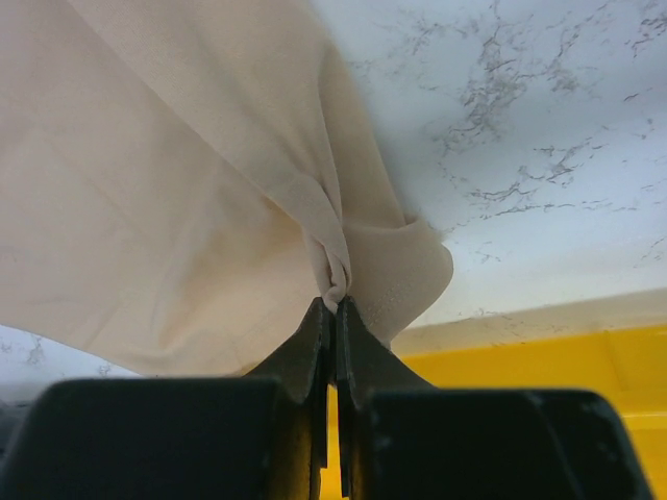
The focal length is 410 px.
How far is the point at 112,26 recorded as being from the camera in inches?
6.80

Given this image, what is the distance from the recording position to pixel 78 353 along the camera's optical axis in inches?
15.33

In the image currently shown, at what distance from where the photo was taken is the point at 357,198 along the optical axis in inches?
7.62

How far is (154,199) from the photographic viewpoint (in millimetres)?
255

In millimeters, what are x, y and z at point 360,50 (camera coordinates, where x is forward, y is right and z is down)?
(174, 9, -86)

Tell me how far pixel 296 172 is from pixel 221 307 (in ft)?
0.49

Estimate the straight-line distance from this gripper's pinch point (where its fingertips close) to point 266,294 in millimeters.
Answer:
131

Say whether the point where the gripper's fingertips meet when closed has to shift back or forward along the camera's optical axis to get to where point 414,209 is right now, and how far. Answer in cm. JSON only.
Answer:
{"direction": "forward", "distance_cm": 6.0}

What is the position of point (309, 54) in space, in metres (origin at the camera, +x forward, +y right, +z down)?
(0.172, -0.013, -0.083)

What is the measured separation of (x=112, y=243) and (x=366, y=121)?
0.687 ft

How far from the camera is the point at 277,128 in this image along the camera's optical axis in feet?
0.58

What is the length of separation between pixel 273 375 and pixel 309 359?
12 mm

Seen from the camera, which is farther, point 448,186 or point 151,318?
point 151,318

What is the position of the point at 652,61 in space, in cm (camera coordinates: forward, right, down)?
(15.0, 11.6, -7.0)

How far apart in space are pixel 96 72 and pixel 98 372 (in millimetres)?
302

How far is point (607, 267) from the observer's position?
19.8 cm

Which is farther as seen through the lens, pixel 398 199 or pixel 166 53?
pixel 398 199

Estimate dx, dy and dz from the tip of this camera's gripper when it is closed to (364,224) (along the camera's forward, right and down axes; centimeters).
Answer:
(4.7, 1.4, -3.2)

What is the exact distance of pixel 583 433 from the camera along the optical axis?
31 millimetres

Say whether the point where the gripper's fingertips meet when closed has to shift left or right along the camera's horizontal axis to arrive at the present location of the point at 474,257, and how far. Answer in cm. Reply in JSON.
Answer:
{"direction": "right", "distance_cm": 7.3}

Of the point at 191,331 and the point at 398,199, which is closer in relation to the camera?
the point at 398,199

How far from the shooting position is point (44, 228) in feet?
0.98

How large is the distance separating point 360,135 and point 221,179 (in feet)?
0.29

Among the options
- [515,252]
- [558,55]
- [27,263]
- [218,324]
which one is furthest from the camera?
[27,263]

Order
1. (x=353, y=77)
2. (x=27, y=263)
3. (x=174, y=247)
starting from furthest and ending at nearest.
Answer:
(x=27, y=263), (x=174, y=247), (x=353, y=77)

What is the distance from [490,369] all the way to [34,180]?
317mm

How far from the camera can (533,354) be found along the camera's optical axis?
226 mm
